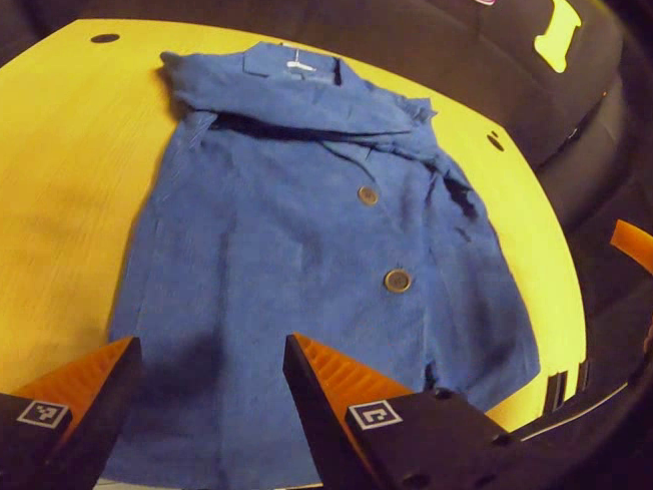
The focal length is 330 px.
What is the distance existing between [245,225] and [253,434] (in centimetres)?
18.0

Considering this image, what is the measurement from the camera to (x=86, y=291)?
0.590ft

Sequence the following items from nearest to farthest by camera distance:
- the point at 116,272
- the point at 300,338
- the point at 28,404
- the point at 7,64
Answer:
the point at 28,404
the point at 300,338
the point at 116,272
the point at 7,64

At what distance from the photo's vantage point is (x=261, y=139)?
0.315m

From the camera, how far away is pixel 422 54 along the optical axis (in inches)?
23.29

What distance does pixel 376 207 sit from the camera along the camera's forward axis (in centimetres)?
31.8

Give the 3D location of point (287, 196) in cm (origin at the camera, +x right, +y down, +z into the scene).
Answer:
(-3.4, -4.9, 28.4)

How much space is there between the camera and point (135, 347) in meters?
0.124

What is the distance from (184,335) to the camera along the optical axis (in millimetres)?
190

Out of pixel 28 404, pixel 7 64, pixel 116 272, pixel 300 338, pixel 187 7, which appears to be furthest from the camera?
pixel 187 7

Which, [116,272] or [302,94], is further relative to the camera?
[302,94]

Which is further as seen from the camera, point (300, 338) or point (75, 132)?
point (75, 132)

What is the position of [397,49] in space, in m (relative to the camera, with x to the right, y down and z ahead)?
(0.201, -0.466, 0.578)

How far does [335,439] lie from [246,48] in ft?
2.038

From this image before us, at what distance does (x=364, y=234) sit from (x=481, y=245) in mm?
155

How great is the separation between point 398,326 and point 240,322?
127mm

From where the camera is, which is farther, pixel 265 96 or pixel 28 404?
pixel 265 96

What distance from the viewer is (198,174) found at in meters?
0.263

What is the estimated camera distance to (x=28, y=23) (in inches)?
11.44

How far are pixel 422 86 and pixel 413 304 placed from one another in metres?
0.609

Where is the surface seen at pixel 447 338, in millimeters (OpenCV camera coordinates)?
(117, 93, 270)

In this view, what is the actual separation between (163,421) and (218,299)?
105mm

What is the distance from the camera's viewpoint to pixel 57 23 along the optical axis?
334 mm
